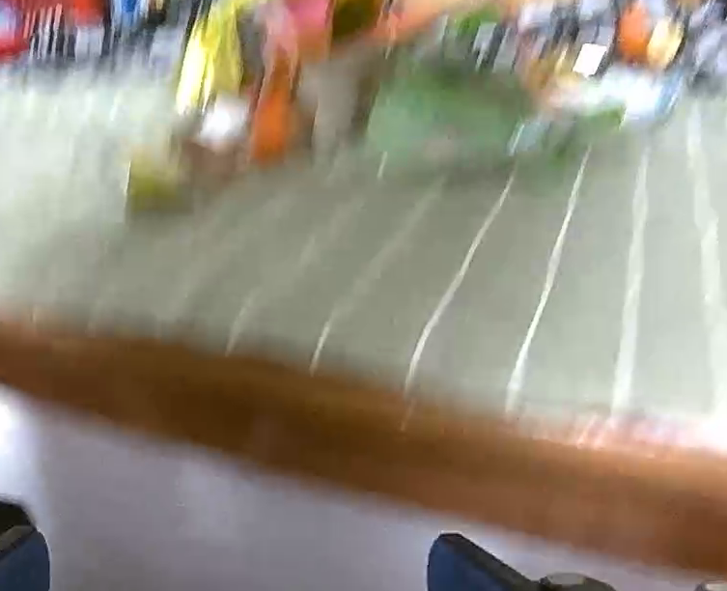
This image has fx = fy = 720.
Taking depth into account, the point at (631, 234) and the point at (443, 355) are 5 inches apart.
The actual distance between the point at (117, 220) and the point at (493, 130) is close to 7 inches.
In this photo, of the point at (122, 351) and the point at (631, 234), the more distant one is the point at (631, 234).
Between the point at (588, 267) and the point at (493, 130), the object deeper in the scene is the point at (493, 130).
